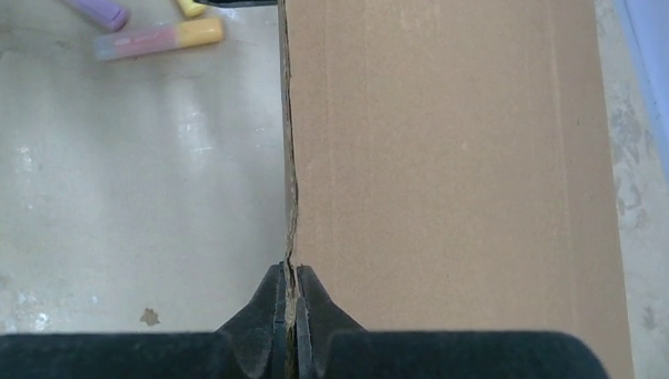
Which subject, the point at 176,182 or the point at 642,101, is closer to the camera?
the point at 176,182

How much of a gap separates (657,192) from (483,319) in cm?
46.1

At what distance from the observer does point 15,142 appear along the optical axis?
399mm

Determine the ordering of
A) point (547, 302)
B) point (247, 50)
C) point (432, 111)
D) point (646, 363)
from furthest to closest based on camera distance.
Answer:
point (646, 363) → point (247, 50) → point (547, 302) → point (432, 111)

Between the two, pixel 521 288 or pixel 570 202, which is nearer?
pixel 521 288

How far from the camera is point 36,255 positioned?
39.2 cm

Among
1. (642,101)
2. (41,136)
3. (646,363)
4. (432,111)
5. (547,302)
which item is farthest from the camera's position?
(642,101)

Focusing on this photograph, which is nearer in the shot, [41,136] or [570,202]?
[570,202]

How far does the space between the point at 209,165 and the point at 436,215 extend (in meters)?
0.289

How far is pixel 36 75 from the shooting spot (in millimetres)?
411

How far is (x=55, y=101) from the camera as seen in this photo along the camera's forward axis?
1.354 feet

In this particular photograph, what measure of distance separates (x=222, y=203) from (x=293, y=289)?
13.25 inches

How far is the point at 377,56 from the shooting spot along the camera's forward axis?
192mm

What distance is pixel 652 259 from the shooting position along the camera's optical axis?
1.783 feet

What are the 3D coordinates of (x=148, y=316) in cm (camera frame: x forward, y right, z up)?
(40.8, -16.1, -10.9)

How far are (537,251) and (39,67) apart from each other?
16.85 inches

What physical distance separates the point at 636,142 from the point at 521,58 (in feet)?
1.342

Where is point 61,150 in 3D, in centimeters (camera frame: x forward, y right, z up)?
(40.8, -24.2, 3.4)

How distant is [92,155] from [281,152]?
0.561ft

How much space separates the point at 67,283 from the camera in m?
0.395

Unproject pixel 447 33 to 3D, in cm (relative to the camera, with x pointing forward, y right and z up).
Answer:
(21.4, 4.9, 6.9)

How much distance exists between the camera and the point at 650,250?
0.545 m

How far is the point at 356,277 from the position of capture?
0.174 m
